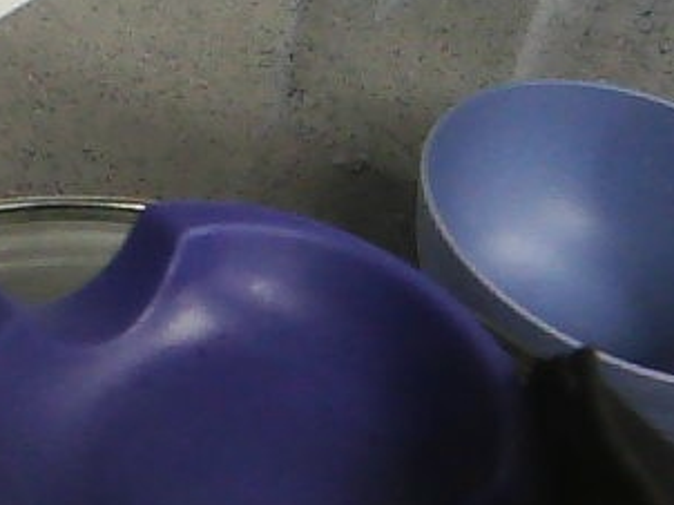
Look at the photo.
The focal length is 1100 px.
1. How far is the spot at column 137, row 94 from me, looking through this camera, in mm? No need to be exact.
478 mm
2. Camera distance of the spot at column 530, row 170, in mm? No need to be exact.
430 mm
3. closer one? the spot at column 18, row 54 / the spot at column 88, row 287
The spot at column 88, row 287
